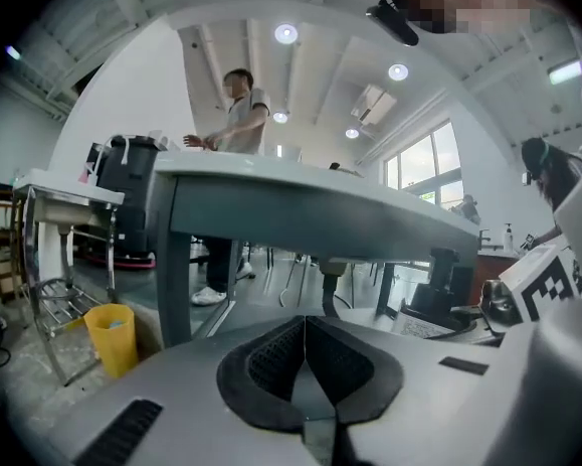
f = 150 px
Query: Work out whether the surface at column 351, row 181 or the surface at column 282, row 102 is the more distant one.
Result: The surface at column 282, row 102 is farther.
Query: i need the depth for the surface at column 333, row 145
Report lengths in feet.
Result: Close to 18.8 ft.
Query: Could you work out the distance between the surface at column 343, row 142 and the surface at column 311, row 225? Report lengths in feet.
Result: roughly 22.8 ft
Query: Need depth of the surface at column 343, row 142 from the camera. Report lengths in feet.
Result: 18.5 ft or so.
